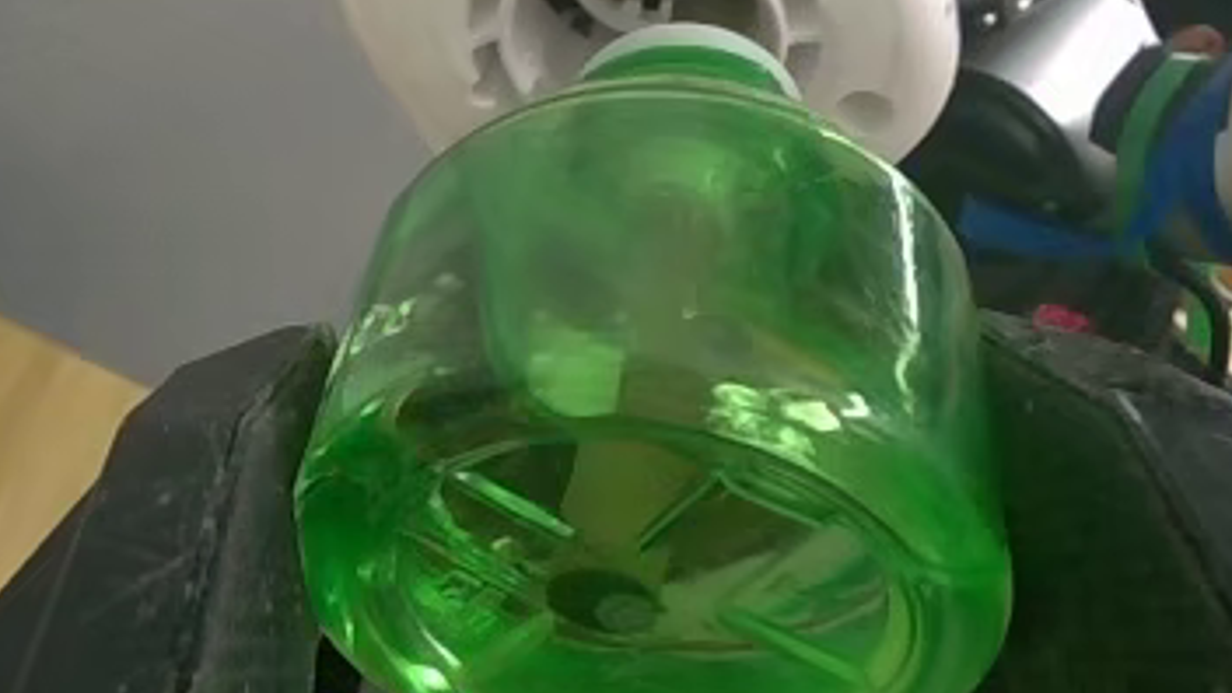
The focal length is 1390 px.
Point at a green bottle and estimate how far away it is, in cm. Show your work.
Location: (649, 512)
Edge pixels: (305, 458), (978, 367)
Span in the image = sqrt((978 - 305)^2 + (458 - 367)^2) = 679 px
Physical span ≈ 4.1 cm
Depth = focal length * physical span / span in the image = 1390 * 4.1 / 679 = 8.4 cm
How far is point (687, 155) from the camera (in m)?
0.085
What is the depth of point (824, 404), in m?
0.081
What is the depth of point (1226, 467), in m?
0.070
